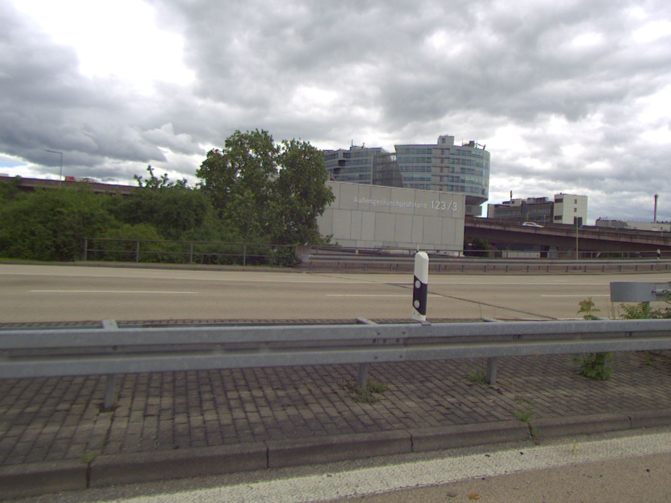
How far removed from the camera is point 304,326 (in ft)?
22.2

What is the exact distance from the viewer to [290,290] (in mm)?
11838

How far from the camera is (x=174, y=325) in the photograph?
6.51 m

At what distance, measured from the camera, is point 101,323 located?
6.39 m

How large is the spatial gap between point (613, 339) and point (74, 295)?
885 centimetres

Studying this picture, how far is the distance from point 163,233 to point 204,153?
30761mm

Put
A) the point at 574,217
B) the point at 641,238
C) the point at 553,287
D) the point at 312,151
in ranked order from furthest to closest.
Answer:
1. the point at 641,238
2. the point at 312,151
3. the point at 574,217
4. the point at 553,287

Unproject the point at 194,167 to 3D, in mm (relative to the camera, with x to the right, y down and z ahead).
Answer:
(-15383, -8793, 55843)

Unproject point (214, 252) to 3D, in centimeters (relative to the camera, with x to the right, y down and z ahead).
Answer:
(-579, 2, 2468)

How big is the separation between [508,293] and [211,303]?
764cm

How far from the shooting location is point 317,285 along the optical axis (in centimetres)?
1335

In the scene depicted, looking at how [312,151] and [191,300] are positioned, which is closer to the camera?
[191,300]

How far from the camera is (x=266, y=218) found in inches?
2090

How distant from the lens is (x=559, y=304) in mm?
11068

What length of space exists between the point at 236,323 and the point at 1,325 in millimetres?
2711

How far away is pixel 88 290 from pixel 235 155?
1973 inches

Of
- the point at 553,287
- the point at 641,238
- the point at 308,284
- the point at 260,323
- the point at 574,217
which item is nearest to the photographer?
the point at 260,323

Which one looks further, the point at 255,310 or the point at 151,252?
the point at 151,252

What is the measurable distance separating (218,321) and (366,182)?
73.2 metres

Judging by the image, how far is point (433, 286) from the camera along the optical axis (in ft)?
46.6

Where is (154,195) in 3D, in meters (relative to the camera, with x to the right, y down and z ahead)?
(-9.90, -2.95, 28.11)

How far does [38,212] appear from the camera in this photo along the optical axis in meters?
24.8
